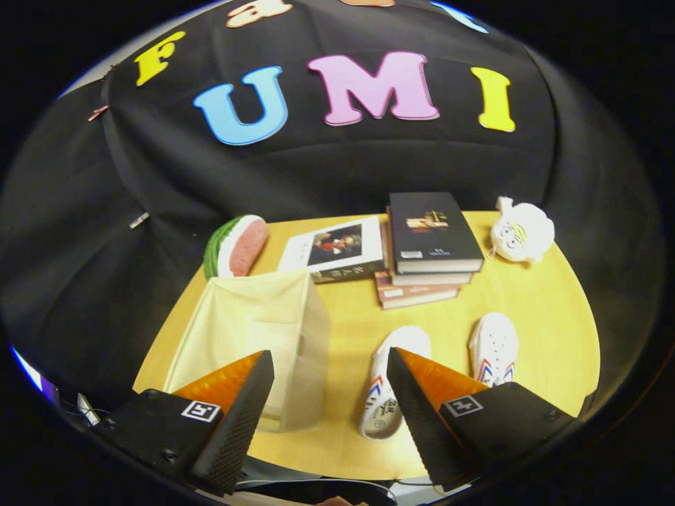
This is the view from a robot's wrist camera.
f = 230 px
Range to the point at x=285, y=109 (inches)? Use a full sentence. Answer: From the look of it, the point at x=285, y=109 is 24.0 inches from the camera.
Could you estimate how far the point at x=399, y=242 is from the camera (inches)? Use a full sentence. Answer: The point at x=399, y=242 appears at a camera distance of 17.1 inches.
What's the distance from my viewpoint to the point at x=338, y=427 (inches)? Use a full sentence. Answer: From the look of it, the point at x=338, y=427 is 10.5 inches from the camera.
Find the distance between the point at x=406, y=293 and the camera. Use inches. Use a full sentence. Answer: The camera sees the point at x=406, y=293 at a depth of 16.9 inches.
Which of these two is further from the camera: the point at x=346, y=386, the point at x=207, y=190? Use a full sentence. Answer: Of the point at x=346, y=386 and the point at x=207, y=190, the one farther from the camera is the point at x=207, y=190.
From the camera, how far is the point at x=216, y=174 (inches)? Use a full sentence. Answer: The z-distance from the camera to the point at x=216, y=174 is 30.9 inches.
